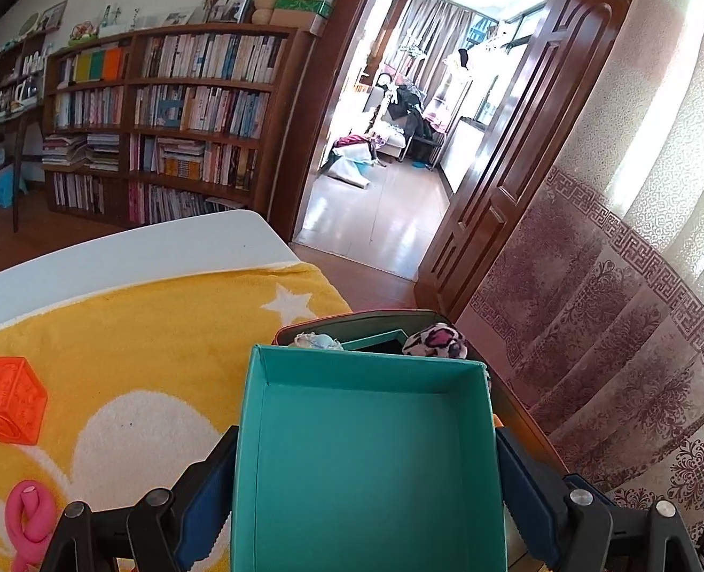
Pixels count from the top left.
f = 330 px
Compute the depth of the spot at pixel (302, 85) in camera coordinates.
Depth: 50 inches.
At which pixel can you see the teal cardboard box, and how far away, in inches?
(370, 476), 4 inches
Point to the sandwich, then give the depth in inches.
I don't see the sandwich anywhere in the frame.
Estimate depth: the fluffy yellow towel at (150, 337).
It's 11 inches away.
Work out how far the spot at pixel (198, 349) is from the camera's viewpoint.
Maybe 11 inches.
